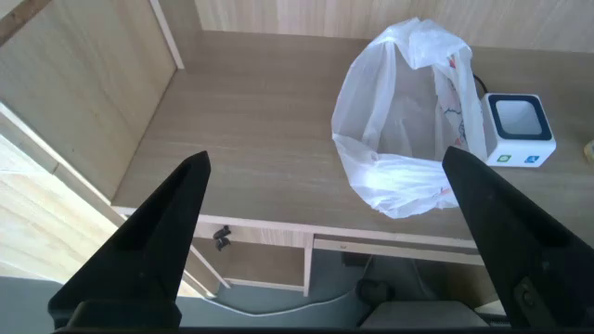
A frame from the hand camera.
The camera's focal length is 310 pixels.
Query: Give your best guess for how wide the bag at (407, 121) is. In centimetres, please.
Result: 22.5 centimetres
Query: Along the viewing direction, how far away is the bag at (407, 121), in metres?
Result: 0.550 metres
